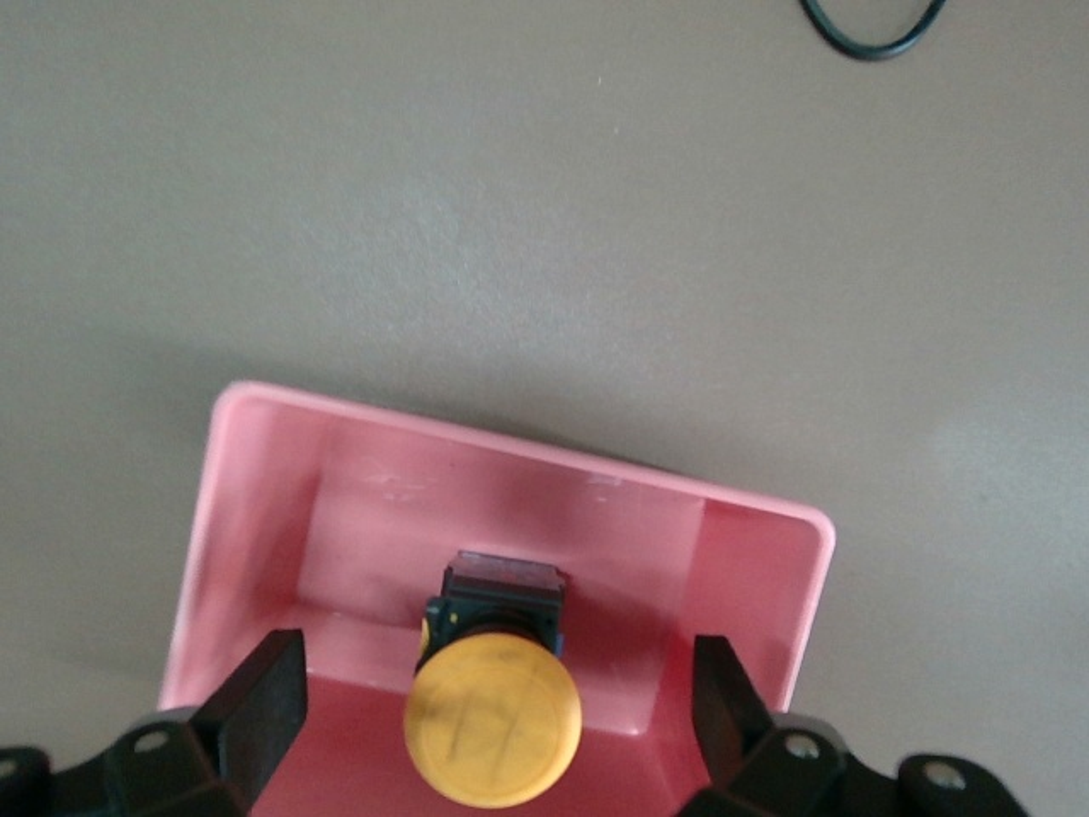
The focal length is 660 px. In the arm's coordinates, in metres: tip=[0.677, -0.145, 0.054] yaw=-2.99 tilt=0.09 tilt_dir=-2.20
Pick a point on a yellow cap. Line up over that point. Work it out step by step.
Yellow cap: at (494, 714)
Going straight down, the gripper lands at: (505, 650)
Gap right in the picture ~ -0.003 m
Gap up in the picture ~ -0.005 m
Picture right, in the arm's axes = (cos(yaw), sin(yaw)) = (cos(-2.99), sin(-2.99)) = (-0.989, -0.151)
Picture up, in the arm's axes = (-sin(yaw), cos(yaw)) = (0.151, -0.989)
Move = gap right * picture right + gap up * picture up = -0.003 * (-0.989, -0.151) + (-0.005) * (0.151, -0.989) = (0.002, 0.005) m
New position = tip + move = (0.677, -0.145) + (0.002, 0.005) = (0.679, -0.140) m
Length of the move = sqrt(0.002**2 + 0.005**2) = 0.005 m
Lined up already (within 0.02 m)? 0.005 < 0.02, so yes
